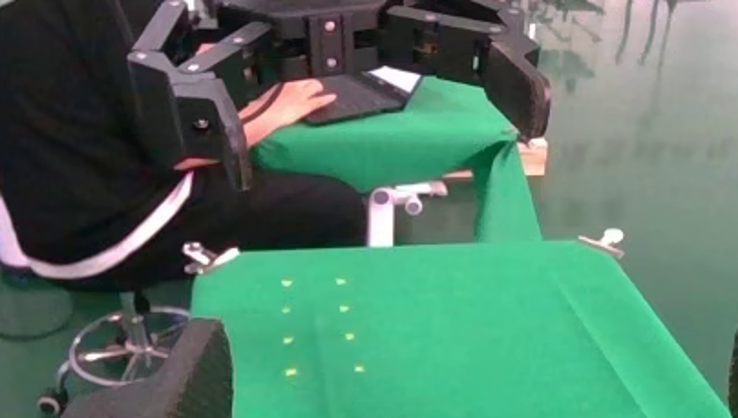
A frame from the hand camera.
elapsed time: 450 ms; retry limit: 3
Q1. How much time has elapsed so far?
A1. 450 ms

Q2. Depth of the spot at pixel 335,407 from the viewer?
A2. 2.6 feet

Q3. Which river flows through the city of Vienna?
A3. The Danube

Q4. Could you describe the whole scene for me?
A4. A green cloth-covered surface with small yellow marks in two columns sits in the foreground, held by clips at its far corners. Behind it, a person in dark clothes sits with a hand on a laptop that rests on another green-covered surface. Black gripper parts frame the top and lower edges of the view.

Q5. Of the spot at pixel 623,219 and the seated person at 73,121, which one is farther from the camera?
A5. the spot at pixel 623,219

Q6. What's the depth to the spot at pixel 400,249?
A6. 3.4 feet

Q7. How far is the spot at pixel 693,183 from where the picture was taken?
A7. 9.1 feet

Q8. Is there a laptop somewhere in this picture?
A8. Yes, there is.

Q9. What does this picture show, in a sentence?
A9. It shows a robot gripper's view of a green-covered work surface, with someone using a computer just beyond it.

